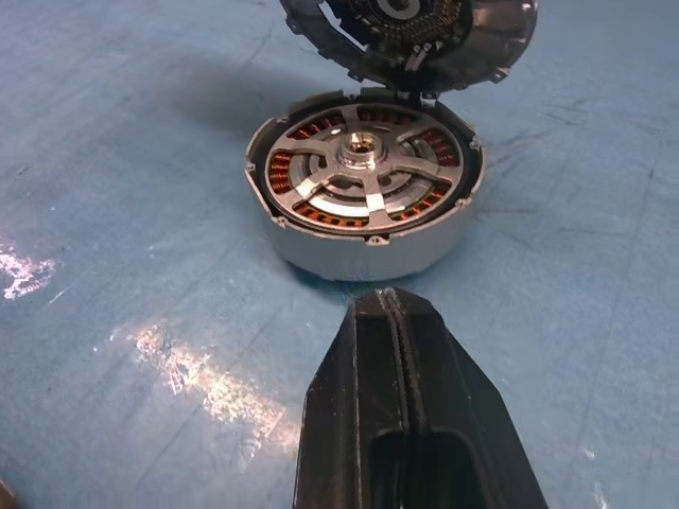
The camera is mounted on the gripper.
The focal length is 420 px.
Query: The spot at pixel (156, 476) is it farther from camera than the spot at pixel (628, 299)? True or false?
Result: False
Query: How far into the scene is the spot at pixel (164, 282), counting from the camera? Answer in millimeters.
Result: 174 mm
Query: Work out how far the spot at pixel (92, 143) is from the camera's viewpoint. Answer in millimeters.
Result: 235 mm
